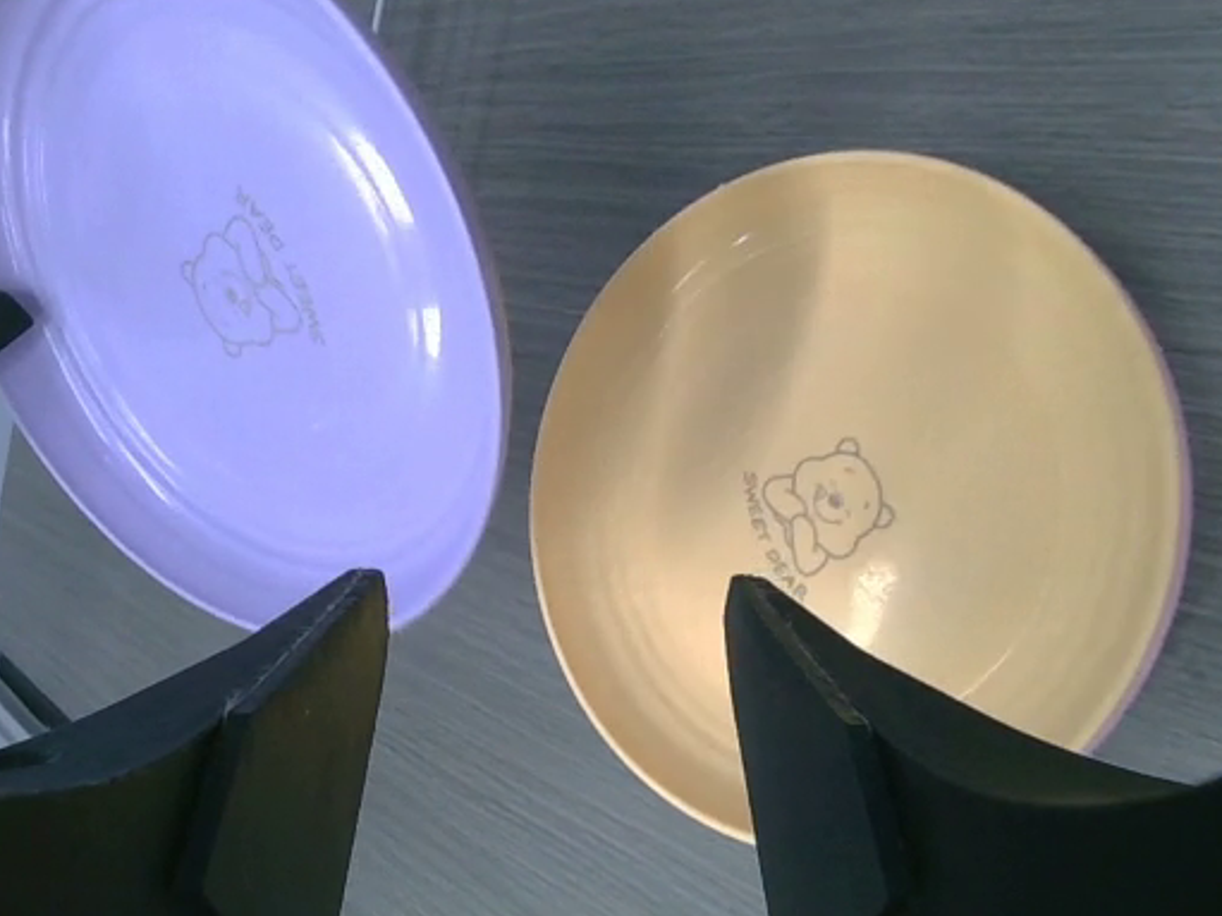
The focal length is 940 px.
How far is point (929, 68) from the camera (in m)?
0.292
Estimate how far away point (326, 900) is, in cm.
11.3
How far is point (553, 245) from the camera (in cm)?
38.6
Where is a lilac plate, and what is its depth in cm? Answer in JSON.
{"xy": [170, 151], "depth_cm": 24.2}
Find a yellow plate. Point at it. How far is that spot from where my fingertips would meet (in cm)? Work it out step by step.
Where the fingertips would meet: pixel (552, 593), depth ≈ 14.9 cm
Yellow plate: pixel (862, 386), depth ≈ 28.7 cm
Ahead = object depth - fingertip depth = 28.7 - 14.9 = 13.8 cm
Right of the fingertips ≈ 9.2 cm
Down from the fingertips ≈ -4.7 cm
Straight-line distance = sqrt(ahead^2 + right^2 + down^2) = sqrt(13.8^2 + 9.2^2 + (-4.7)^2) = 17.2 cm
